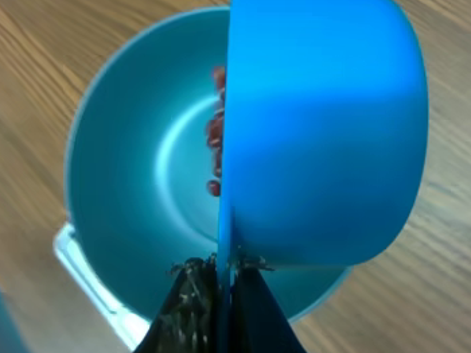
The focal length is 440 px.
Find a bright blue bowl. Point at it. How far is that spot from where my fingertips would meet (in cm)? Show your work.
Where the fingertips would meet: pixel (231, 283), depth ≈ 9.5 cm
Bright blue bowl: pixel (137, 158), depth ≈ 28.6 cm
Forward = object depth − fingertip depth = 28.6 − 9.5 = 19.1 cm
Right of the fingertips ≈ -6.1 cm
Down from the fingertips ≈ -1.2 cm
Straight-line distance = √(forward² + right² + down²) = √(19.1² + (-6.1)² + (-1.2)²) = 20.1 cm
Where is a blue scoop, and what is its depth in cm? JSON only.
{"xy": [326, 78], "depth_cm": 9.6}
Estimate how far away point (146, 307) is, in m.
0.221
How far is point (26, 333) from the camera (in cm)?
34.1
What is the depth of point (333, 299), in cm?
28.9
